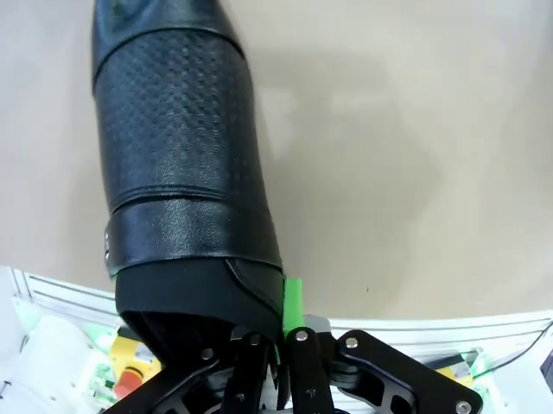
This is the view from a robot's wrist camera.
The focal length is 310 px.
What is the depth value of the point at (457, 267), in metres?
0.209
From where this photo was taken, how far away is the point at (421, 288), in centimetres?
21.6
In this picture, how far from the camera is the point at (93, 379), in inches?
15.1
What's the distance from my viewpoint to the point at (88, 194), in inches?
7.5
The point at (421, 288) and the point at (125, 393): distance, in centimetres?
38.7
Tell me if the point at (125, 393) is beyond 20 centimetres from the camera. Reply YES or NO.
YES
